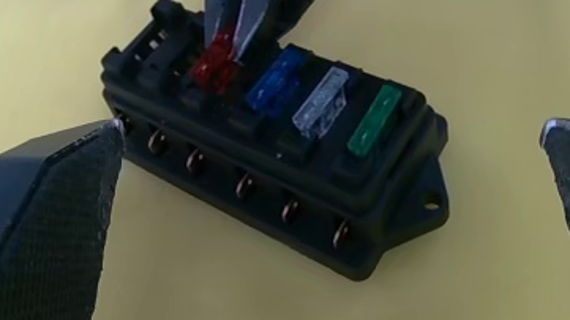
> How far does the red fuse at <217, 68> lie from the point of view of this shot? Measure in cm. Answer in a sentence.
The z-distance from the camera to the red fuse at <217, 68> is 16.1 cm.
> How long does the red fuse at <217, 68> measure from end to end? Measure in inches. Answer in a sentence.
Measured along its longest side, the red fuse at <217, 68> is about 0.6 in.
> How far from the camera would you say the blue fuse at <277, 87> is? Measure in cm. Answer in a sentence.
From where the picture was taken, the blue fuse at <277, 87> is about 15.3 cm away.
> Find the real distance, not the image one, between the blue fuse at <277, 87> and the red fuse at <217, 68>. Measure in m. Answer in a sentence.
The Euclidean distance from the blue fuse at <277, 87> to the red fuse at <217, 68> measures 0.018 m.
